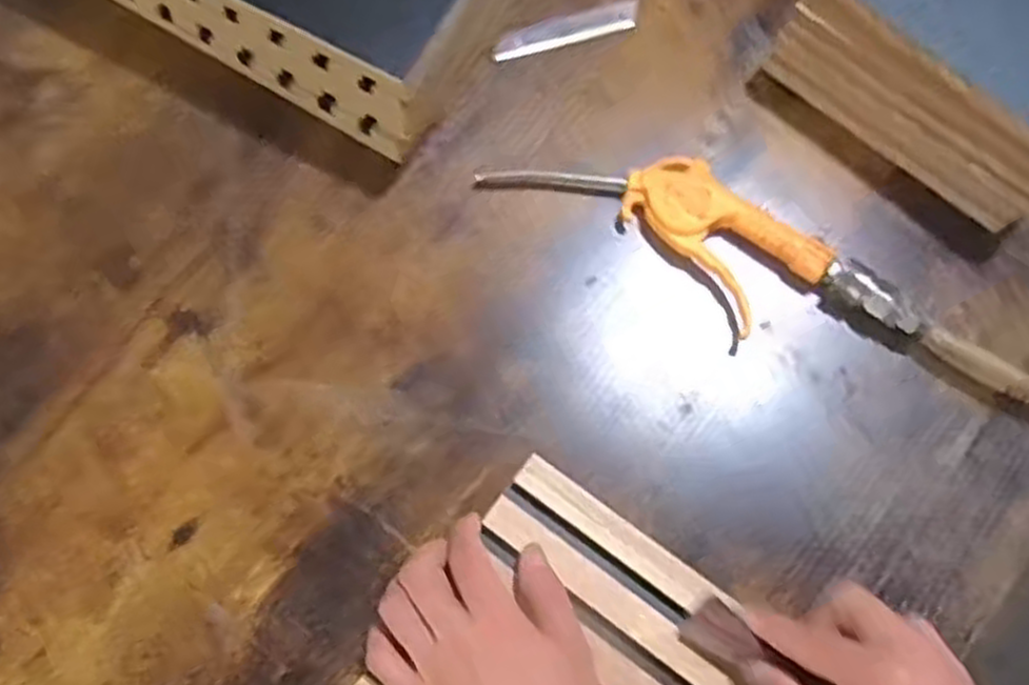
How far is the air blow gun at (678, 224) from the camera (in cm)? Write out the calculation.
Opposite edges: (475, 175), (924, 321)
Physical size ≈ 29.3 cm
Apparent size = √((924 − 475)² + (321 − 175)²) = 472 px
Focal length ≈ 820 px
Distance = focal length × physical size / apparent size = 820 × 29.3 / 472 = 50.9 cm
